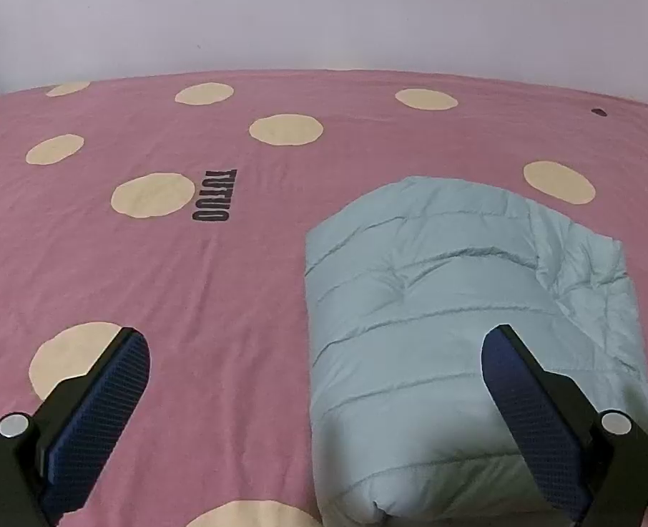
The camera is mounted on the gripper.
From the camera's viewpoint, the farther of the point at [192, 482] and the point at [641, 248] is the point at [641, 248].
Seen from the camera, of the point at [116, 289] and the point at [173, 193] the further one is the point at [173, 193].
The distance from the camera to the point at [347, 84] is 0.795 meters.
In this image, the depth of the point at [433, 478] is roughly 0.188 meters.
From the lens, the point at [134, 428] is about 0.292 meters away.
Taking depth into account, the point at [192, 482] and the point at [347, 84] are 0.732 meters apart.
